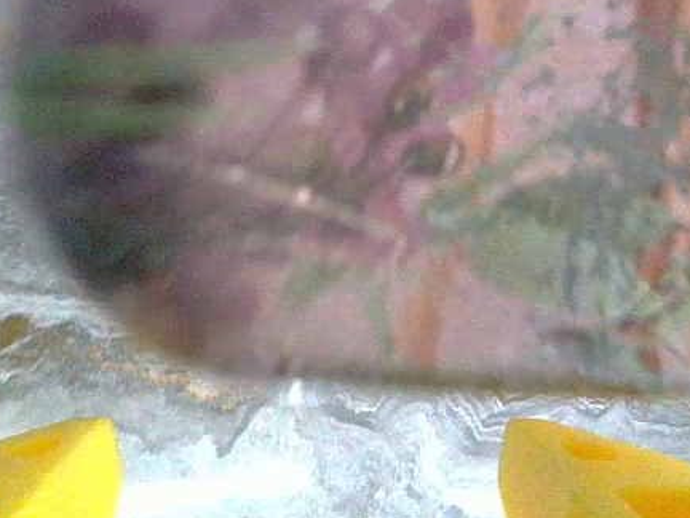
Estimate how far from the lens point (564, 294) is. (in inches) 7 in
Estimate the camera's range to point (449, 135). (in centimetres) 15 cm
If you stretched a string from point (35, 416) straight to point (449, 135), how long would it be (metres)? 0.11 m
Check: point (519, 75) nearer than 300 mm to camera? yes
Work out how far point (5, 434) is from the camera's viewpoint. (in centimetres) 11 cm
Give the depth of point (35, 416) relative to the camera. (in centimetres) 11 cm
